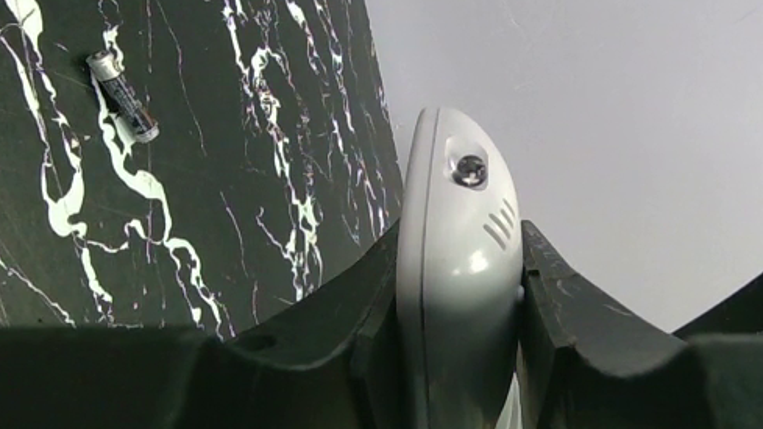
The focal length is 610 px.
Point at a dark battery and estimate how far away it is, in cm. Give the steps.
Pixel: (106, 70)
Edges: (97, 54), (151, 140)
Size in the image = √((151 − 97)² + (140 − 54)²) = 102 px
True size ≈ 4.3 cm
Depth = focal length × true size / size in the image = 610 × 4.3 / 102 = 25.7 cm
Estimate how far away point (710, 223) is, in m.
0.730
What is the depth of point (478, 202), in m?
0.094
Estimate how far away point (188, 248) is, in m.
0.301
